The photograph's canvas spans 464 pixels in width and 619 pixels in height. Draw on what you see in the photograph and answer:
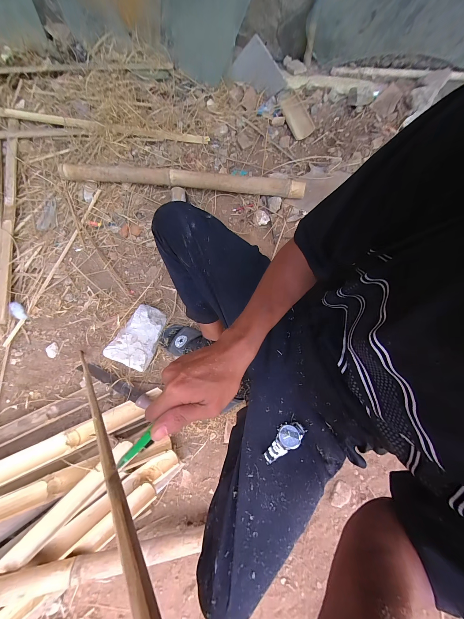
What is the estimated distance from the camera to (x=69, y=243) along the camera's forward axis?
90.0 cm

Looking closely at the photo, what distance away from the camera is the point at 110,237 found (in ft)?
2.928

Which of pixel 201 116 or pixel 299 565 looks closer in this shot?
pixel 299 565

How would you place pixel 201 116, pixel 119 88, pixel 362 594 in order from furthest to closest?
pixel 119 88 → pixel 201 116 → pixel 362 594

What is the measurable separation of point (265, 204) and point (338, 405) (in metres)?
0.765

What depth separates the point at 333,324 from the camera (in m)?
0.380

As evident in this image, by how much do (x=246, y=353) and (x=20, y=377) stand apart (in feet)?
3.116

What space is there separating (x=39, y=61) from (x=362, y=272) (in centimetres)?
198.4

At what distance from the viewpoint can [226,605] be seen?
0.343 m

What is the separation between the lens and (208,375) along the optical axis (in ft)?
0.792

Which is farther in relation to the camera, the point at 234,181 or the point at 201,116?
the point at 201,116

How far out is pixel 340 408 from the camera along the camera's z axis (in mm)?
359

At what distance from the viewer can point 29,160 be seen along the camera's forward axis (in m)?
1.035

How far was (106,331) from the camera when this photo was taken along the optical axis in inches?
31.30

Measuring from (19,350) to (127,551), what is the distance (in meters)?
0.978

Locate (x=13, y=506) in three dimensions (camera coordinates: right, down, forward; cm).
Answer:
(-58.9, 53.0, 60.8)

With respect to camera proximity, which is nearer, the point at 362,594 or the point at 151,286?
the point at 362,594

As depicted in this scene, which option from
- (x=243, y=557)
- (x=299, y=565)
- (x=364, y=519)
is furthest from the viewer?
(x=299, y=565)

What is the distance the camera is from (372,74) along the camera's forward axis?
88.3 centimetres

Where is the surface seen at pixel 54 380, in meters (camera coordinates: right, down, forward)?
(-0.615, 0.247, 0.783)

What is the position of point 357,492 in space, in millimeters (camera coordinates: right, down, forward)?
(367, 533, 659)

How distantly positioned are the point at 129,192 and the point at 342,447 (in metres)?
1.109

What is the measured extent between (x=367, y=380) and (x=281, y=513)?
0.272 m
